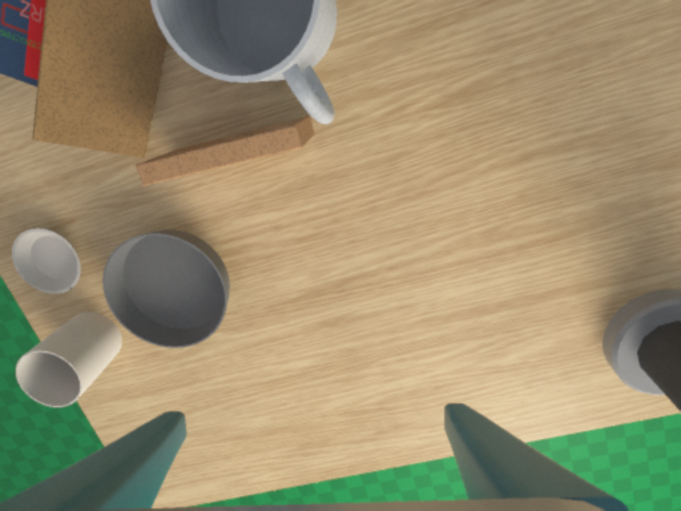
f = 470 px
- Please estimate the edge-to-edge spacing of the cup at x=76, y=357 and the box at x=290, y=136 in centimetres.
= 16.1
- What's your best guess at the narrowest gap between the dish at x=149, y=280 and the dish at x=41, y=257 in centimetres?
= 2.7
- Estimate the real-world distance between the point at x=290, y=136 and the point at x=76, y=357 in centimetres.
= 24.9
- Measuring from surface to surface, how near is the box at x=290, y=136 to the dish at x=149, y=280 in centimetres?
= 4.9
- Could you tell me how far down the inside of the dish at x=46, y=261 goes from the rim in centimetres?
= 1.0
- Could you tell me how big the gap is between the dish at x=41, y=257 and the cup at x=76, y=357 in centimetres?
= 2.6
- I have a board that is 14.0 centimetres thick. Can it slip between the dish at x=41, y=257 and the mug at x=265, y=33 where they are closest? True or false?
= true
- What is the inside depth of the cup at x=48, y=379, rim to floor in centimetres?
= 6.1
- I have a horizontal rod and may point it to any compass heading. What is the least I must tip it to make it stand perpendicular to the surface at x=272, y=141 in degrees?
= 90
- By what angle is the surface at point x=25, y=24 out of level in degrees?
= 0
